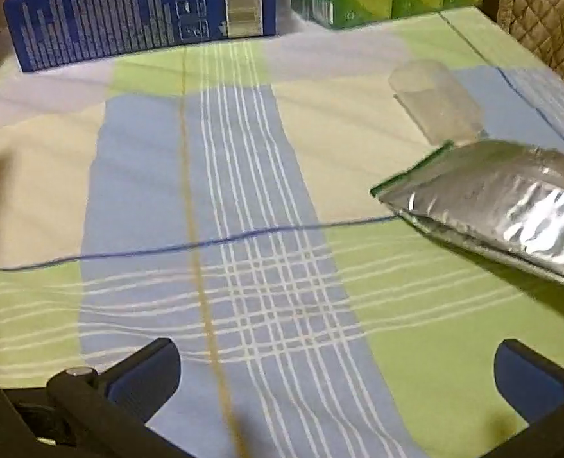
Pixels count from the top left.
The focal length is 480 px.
Distance from camera: which is greater, pixel <517, 322> or pixel <269, 218>?
Answer: pixel <269, 218>
how far away is pixel <269, 218> from pixel <282, 192>
(Unit: mm) Number only.
Answer: 24
How far does the camera sit from pixel <554, 63> (mm)? Number only.
Answer: 651
